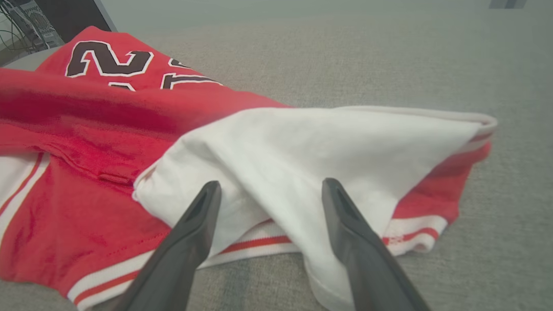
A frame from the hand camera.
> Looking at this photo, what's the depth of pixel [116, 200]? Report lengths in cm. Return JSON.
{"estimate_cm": 13.0}
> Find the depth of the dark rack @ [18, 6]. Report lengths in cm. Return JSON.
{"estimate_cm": 77.4}
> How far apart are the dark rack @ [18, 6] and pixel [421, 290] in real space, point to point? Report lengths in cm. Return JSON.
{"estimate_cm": 129.4}
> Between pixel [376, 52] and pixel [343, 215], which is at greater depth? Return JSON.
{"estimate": "pixel [376, 52]"}
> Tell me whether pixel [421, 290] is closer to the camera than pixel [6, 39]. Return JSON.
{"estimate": true}
